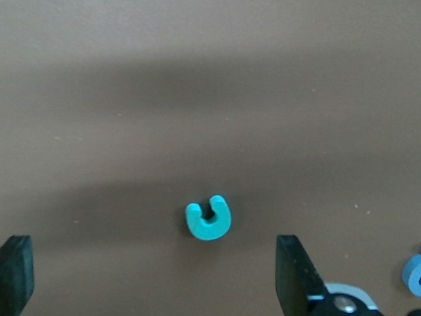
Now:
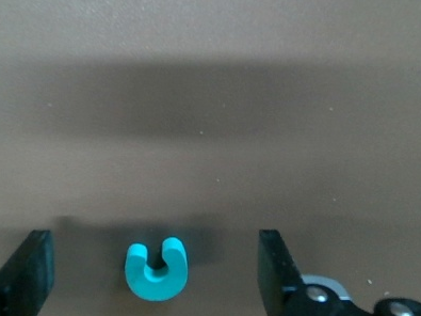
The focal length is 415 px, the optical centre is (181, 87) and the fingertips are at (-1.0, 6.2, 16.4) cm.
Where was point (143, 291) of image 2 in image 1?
[201, 234]
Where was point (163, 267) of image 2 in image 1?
[214, 216]
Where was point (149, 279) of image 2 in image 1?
[204, 225]
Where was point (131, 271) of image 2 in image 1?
[190, 221]
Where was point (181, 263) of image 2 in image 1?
[225, 210]
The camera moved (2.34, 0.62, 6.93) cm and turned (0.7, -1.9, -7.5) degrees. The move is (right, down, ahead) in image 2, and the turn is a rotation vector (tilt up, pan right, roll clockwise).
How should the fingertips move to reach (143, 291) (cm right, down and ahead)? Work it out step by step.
In image 1: (201, 234)
Lens distortion: small
Corrected for the turn = (201, 234) rotated by (-0.7, 1.9, 7.5) degrees = (195, 242)
Parallax in x = 195 - 143 = 52 px
Pixels from centre = 195 - 181 = 14 px
Depth = (focal length * move right - pixels from centre * move ahead) / parallax = (415 * 2.34 - 14 * 6.93) / 52 = (971.1 - 97.02) / 52 = 874.08 / 52 = 16.8 cm
Right of the camera = (x - centre x) * depth / focal length = (143 - 181) * 16.8 / 415 = -1.5 cm
Down from the camera = (y - centre y) * depth / focal length = (291 - 87) * 16.8 / 415 = 8.3 cm
From the fingertips = (right, down, depth) - fingertips = (-1.5, 8.3, 16.8) - (-1.0, 6.2, 16.4) = (-0.5, 2.1, 0.4) cm
Between the fingers? no
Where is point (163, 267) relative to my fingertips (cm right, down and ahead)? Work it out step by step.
In image 1: (214, 216)
Lens distortion: small
Corrected for the turn = (214, 216) rotated by (-0.7, 1.9, 7.5) degrees = (210, 226)
Parallax in x = 210 - 163 = 47 px
Pixels from centre = 210 - 181 = 29 px
Depth = (focal length * move right - pixels from centre * move ahead) / parallax = (415 * 2.34 - 29 * 6.93) / 47 = (971.1 - 200.97) / 47 = 770.13 / 47 = 16.4 cm
Right of the camera = (x - centre x) * depth / focal length = (163 - 181) * 16.4 / 415 = -0.7 cm
Down from the camera = (y - centre y) * depth / focal length = (267 - 87) * 16.4 / 415 = 7.1 cm
From the fingertips = (right, down, depth) - fingertips = (-0.7, 7.1, 16.4) - (-1.0, 6.2, 16.4) = (0.3, 0.9, 0.0) cm
Between the fingers? yes
